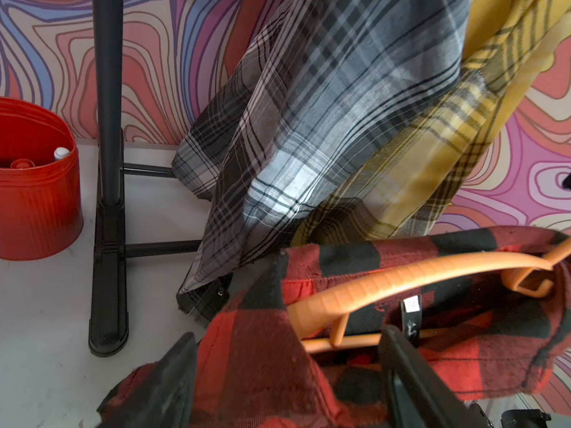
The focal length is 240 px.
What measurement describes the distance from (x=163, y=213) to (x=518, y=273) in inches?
18.10

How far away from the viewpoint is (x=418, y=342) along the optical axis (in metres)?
0.155

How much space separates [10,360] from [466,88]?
50.0 cm

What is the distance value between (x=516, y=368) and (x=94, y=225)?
489 millimetres

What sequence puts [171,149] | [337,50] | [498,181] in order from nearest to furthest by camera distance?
[337,50] < [171,149] < [498,181]

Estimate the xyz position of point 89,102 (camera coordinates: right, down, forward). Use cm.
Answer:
(-35.9, -19.0, 42.4)

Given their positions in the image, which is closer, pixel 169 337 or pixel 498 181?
pixel 169 337

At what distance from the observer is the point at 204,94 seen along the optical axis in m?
0.522

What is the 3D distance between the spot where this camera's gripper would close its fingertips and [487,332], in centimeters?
13.7

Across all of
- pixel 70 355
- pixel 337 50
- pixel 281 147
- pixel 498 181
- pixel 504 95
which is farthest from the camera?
pixel 498 181

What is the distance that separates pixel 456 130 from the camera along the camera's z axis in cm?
22.0

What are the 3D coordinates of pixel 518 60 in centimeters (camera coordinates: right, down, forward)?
(17.5, -10.9, 18.5)

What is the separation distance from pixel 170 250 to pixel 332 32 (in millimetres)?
349

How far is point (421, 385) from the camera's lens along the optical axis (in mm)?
69

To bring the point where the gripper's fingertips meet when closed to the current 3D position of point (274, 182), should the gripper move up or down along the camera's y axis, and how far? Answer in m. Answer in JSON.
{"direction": "up", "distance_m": 0.073}

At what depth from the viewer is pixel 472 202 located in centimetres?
68.1

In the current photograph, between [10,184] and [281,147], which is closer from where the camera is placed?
[281,147]

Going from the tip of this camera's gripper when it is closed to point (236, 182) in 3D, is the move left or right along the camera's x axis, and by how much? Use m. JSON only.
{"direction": "left", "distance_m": 0.044}

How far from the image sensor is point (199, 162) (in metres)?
0.401

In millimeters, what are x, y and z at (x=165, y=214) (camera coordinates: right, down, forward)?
(-220, 1, 431)

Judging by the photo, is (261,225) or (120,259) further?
(120,259)

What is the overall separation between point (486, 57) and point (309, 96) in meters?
0.142

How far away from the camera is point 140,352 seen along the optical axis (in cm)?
30.4

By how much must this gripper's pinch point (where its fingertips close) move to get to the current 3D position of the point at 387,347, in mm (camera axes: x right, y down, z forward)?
(40, -3, -6)

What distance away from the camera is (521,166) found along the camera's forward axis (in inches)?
23.69

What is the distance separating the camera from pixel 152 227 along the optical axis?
405 mm

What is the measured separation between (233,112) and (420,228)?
0.290 metres
